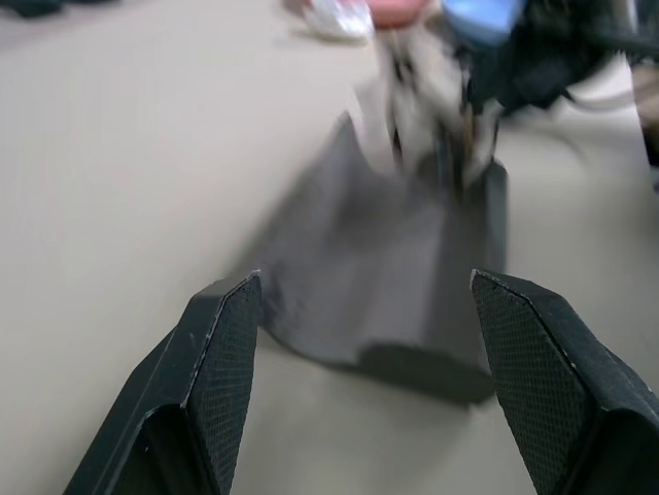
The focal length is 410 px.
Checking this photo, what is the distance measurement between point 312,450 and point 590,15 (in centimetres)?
23.5

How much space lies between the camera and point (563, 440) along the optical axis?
6.3 cm

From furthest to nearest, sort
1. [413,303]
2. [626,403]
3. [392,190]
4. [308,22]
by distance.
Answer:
[308,22] → [392,190] → [413,303] → [626,403]

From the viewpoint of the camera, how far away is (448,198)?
25.4 centimetres

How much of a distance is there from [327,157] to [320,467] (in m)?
0.187

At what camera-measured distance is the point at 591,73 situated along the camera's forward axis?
208 millimetres

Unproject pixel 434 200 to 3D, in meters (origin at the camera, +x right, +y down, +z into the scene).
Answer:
(0.064, -0.032, 0.253)

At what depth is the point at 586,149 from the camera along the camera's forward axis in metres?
0.309

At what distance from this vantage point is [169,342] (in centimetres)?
6.7

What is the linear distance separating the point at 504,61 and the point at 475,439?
0.198 metres

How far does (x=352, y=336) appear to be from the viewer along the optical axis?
185 mm

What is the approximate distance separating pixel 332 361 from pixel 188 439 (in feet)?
0.392

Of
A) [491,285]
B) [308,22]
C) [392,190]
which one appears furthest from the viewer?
[308,22]

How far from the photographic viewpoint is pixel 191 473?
62 mm

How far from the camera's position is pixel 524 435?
75 mm

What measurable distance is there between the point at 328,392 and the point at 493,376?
0.087 metres

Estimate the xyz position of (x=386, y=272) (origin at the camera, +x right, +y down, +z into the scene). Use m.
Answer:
(0.029, 0.011, 0.215)

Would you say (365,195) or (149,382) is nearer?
(149,382)

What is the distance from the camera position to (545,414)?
0.068 meters

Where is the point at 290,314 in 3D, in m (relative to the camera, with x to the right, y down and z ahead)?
(-0.019, 0.030, 0.192)

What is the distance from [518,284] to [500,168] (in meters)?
0.159

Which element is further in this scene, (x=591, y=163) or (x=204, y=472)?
(x=591, y=163)

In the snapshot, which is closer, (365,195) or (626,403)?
(626,403)
